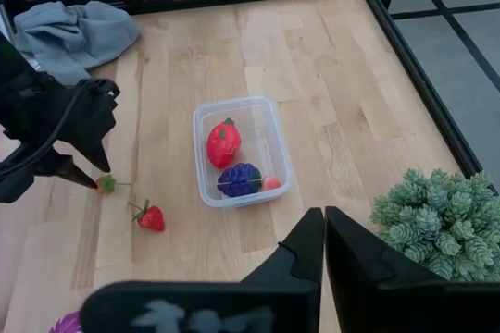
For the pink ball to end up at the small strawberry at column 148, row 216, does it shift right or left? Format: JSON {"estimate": "right"}
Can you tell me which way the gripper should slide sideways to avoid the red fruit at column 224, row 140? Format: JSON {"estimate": "right"}
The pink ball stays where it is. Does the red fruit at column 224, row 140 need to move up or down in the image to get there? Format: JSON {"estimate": "down"}
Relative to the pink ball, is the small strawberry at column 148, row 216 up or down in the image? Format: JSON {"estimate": "up"}
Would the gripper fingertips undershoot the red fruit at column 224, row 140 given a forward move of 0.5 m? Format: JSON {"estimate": false}
